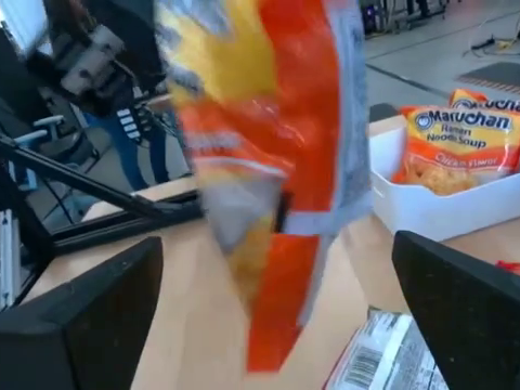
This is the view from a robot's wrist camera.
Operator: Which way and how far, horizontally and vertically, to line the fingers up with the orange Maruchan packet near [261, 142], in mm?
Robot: 6 millimetres left; 37 millimetres up
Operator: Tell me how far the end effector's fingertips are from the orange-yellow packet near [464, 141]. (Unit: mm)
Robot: Around 350 millimetres
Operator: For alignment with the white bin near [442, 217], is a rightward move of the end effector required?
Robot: Yes
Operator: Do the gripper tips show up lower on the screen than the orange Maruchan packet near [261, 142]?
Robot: Yes
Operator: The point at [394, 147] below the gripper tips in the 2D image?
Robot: No
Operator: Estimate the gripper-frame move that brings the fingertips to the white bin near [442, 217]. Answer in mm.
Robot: 192 millimetres right; 91 millimetres down; 230 millimetres forward
